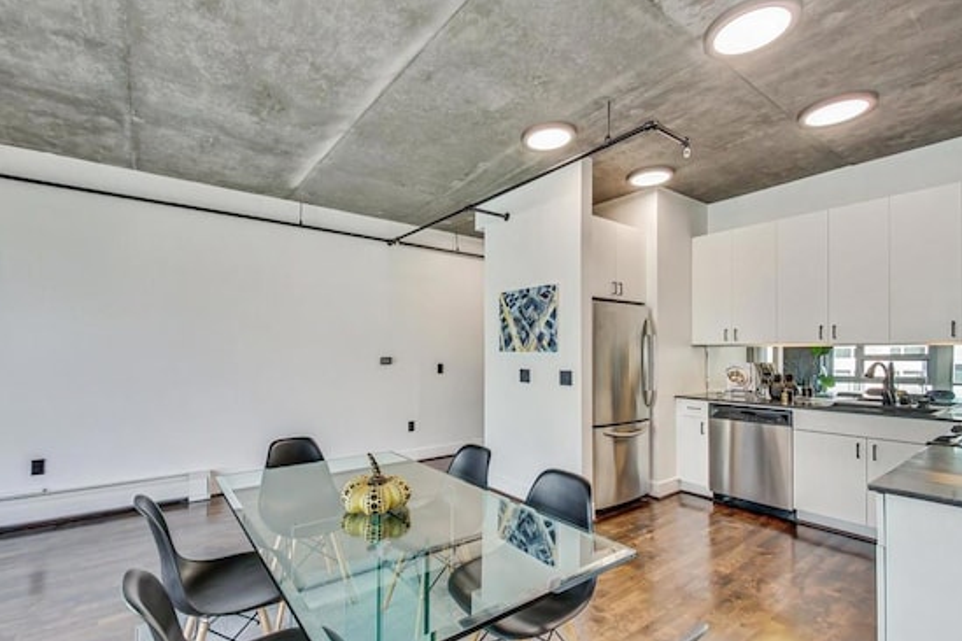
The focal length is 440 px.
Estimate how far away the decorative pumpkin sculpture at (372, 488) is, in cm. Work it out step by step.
Edge pixels: (342, 492), (411, 492)
Actual span ≈ 31.4 cm
Span in the image = 411 - 342 = 69 px
Distance = focal length × actual span / span in the image = 440 × 31.4 / 69 = 200.2 cm
